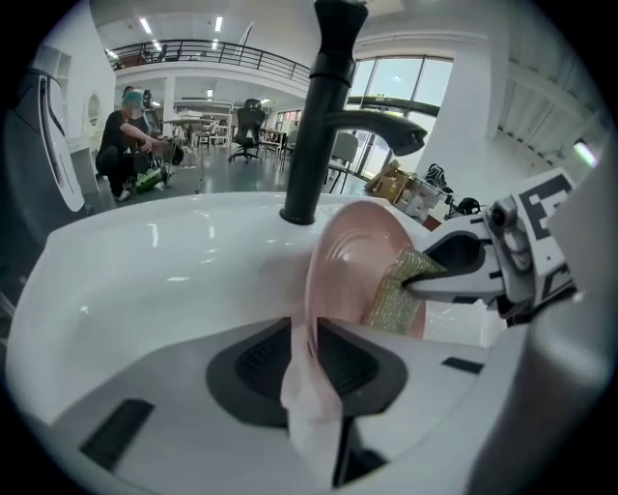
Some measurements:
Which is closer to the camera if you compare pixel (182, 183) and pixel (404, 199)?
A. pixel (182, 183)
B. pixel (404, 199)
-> A. pixel (182, 183)
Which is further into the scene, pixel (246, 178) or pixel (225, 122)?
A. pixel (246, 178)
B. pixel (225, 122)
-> B. pixel (225, 122)
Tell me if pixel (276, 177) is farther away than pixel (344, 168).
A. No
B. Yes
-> B. Yes
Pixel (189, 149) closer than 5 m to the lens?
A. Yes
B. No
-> A. Yes
